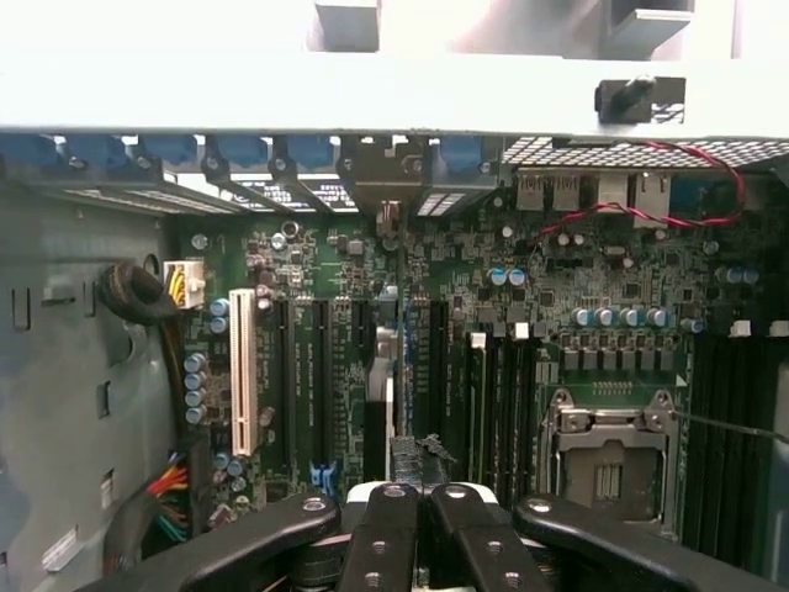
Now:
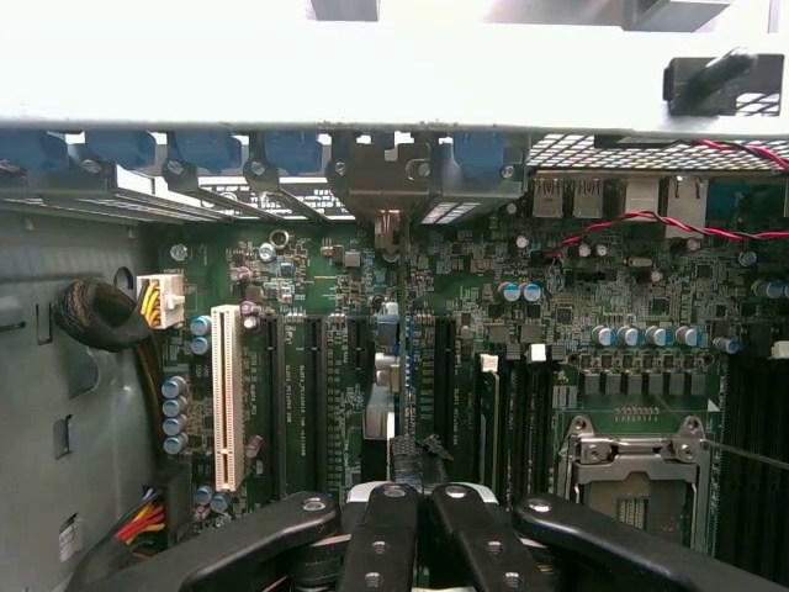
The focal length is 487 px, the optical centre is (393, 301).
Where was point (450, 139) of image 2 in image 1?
[437, 141]
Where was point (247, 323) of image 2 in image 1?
[261, 305]
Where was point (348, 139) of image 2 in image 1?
[354, 140]
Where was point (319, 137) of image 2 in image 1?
[331, 139]
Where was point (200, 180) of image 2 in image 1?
[232, 175]
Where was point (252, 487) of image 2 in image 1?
[264, 454]
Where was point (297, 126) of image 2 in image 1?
[313, 131]
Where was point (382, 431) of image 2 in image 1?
[382, 392]
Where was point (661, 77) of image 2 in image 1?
[593, 94]
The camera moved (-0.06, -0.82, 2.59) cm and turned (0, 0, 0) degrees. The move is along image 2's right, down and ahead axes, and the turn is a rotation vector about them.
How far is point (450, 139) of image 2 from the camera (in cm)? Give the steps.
Same point in image 1: (437, 141)
Lens distortion: small
Without the rotation = (437, 141) rotated by (0, 0, 0) degrees = (437, 141)
Disparity in x = 437 - 450 = -13 px
Pixels from centre = 437 - 393 = 44 px
Depth = (focal length · move right - pixels from centre · move ahead) / disparity = (487 · (-0.06) - 44 · 2.59) / (-13) = (-29.22 - 113.96) / (-13) = -143.18 / (-13) = 11.0 cm
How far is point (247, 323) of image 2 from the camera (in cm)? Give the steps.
Same point in image 1: (261, 305)
Lens distortion: small
Without the rotation = (261, 305) rotated by (0, 0, 0) degrees = (261, 305)
Disparity in y = 305 - 323 = -18 px
Pixels from centre = 305 - 301 = 4 px
Depth = (focal length · move down - pixels from centre · move ahead) / disparity = (487 · (-0.82) - 4 · 2.59) / (-18) = (-399.34 - 10.36) / (-18) = -409.7 / (-18) = 22.8 cm
